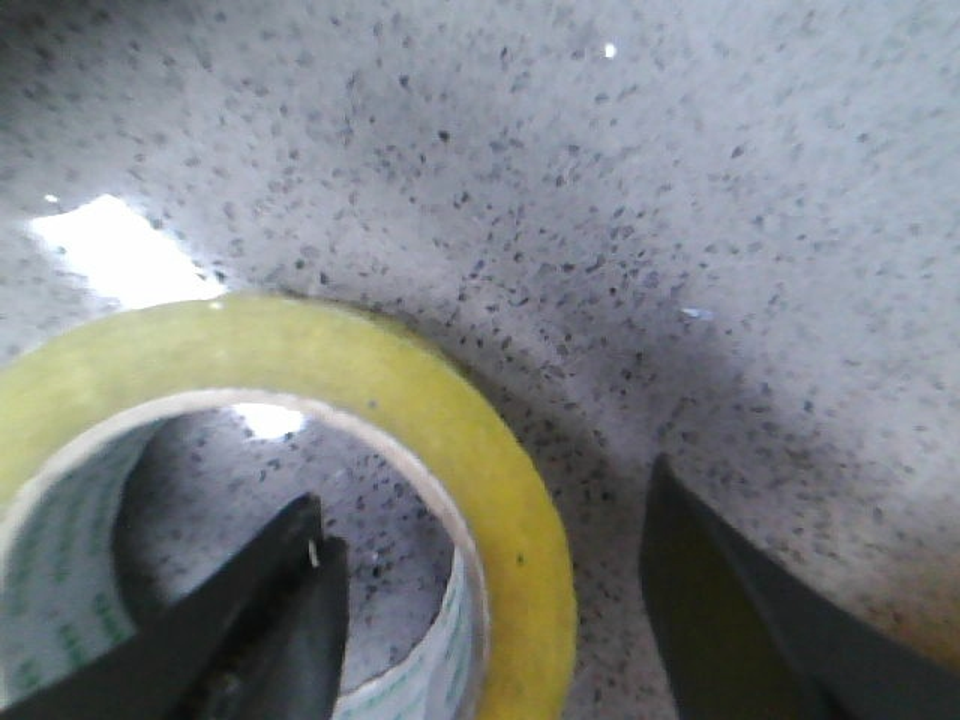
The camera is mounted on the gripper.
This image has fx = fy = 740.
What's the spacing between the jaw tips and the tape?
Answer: ~6.7 centimetres
